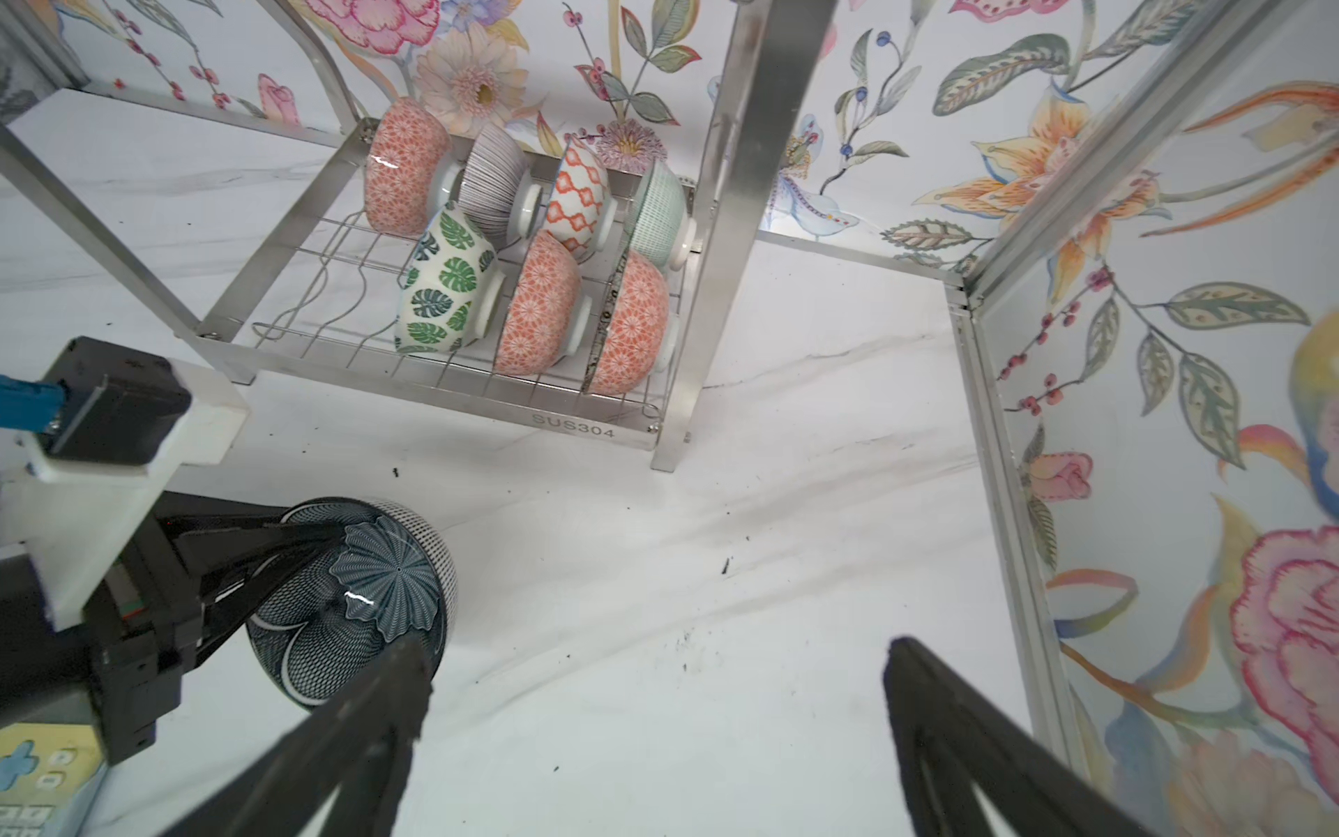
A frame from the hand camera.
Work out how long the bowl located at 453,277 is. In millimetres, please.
98 millimetres
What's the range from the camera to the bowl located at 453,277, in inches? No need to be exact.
13 inches
